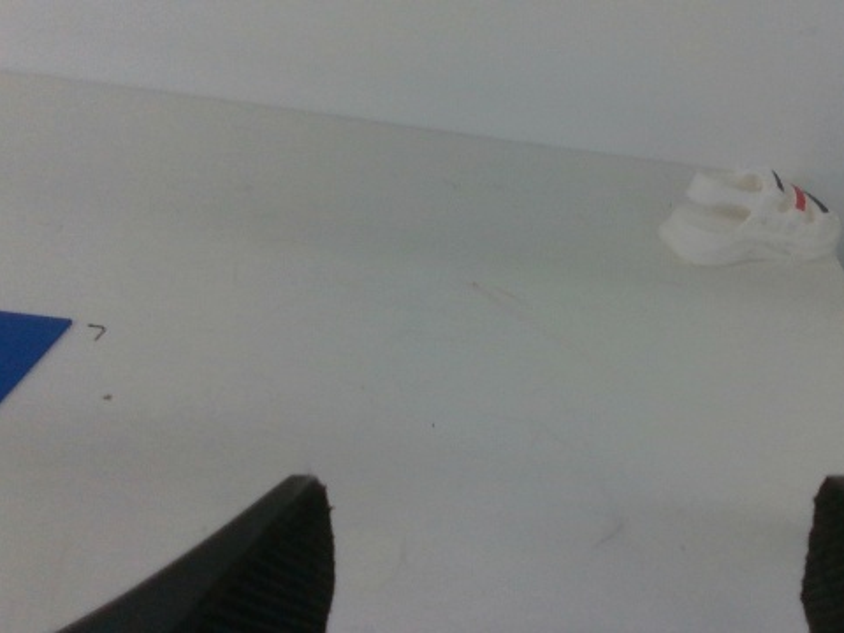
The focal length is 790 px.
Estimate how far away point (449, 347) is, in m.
0.398
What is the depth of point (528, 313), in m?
0.433
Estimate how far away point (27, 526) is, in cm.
27.9
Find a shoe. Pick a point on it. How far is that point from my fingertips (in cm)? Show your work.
Where the fingertips would meet: pixel (576, 527), depth: about 11.9 cm
Shoe: pixel (748, 218), depth: about 49.2 cm
Ahead = object depth - fingertip depth = 49.2 - 11.9 = 37.3 cm
Right of the fingertips: about 12.7 cm
Down from the fingertips: about -9.1 cm
Total distance = sqrt(ahead^2 + right^2 + down^2) = sqrt(37.3^2 + 12.7^2 + (-9.1)^2) = 40.4 cm
